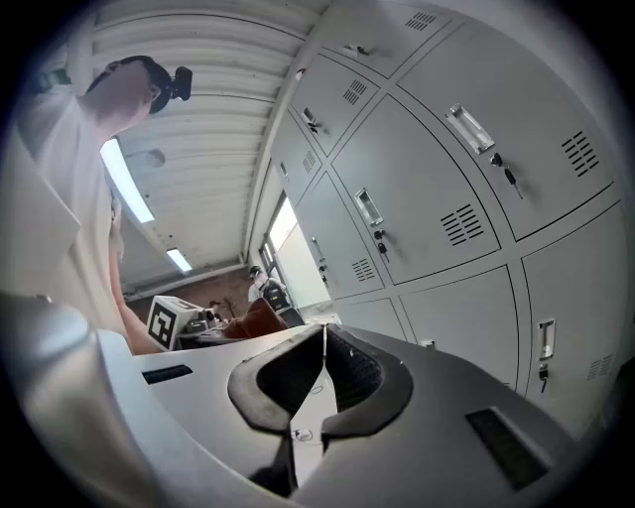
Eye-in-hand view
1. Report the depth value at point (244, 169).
1785 mm
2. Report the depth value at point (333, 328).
96 mm
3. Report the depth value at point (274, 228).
2905 mm
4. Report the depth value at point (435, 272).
294 mm
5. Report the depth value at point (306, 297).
2670 mm
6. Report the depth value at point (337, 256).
542 mm
